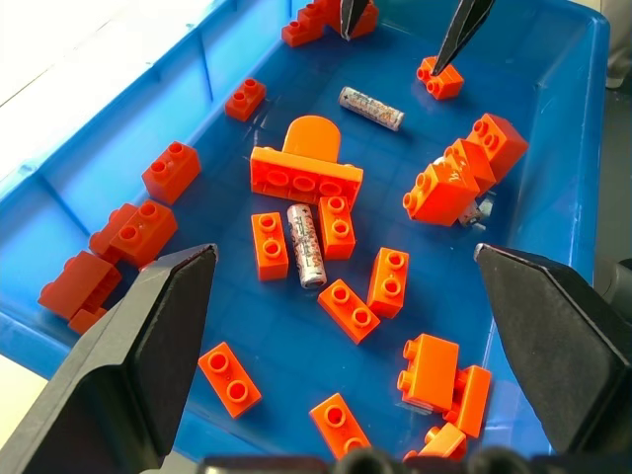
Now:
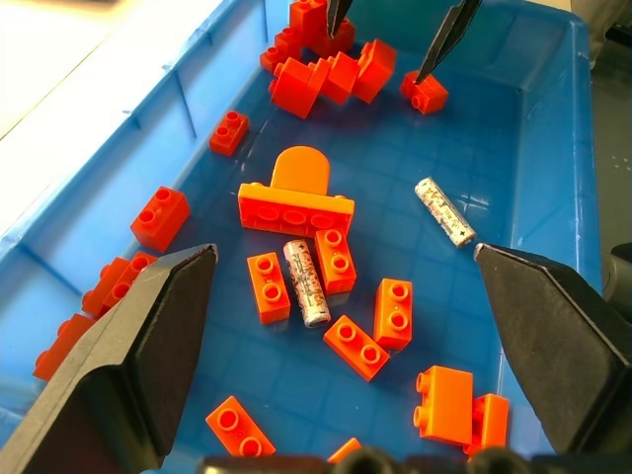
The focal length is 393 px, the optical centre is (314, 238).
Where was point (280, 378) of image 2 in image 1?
[273, 332]
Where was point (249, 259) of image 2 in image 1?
[253, 216]
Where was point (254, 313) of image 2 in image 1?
[253, 267]
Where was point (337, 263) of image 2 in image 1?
[337, 228]
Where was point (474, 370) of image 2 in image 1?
[461, 342]
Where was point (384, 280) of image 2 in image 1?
[382, 249]
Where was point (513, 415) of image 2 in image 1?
[494, 387]
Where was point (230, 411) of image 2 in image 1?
[221, 354]
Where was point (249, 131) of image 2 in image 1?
[265, 100]
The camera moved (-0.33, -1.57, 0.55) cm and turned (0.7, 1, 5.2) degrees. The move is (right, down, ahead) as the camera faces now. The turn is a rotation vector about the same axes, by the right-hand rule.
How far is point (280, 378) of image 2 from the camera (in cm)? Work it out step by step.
Match in image 1: (273, 332)
Lens distortion: small
Without the rotation = (273, 332) rotated by (-0.7, -1, -5.2) degrees = (275, 341)
Disparity in y = 341 − 378 = -37 px
Pixels from centre = 341 − 238 = 103 px
Depth = (focal length × move down − pixels from centre × move ahead) / disparity = (393 × (-1.57) − 103 × 0.55) / (-37) = (-617.01 − 56.65) / (-37) = -673.66 / (-37) = 18.2 cm
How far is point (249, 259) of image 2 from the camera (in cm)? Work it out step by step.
Match in image 1: (253, 216)
Lens distortion: small
Without the rotation = (253, 216) rotated by (-0.7, -1, -5.2) degrees = (244, 227)
Disparity in y = 227 − 259 = -32 px
Pixels from centre = 227 − 238 = -11 px
Depth = (focal length × move down − pixels from centre × move ahead) / disparity = (393 × (-1.57) − (-11) × 0.55) / (-32) = (-617.01 − (-6.05)) / (-32) = -610.96 / (-32) = 19.1 cm
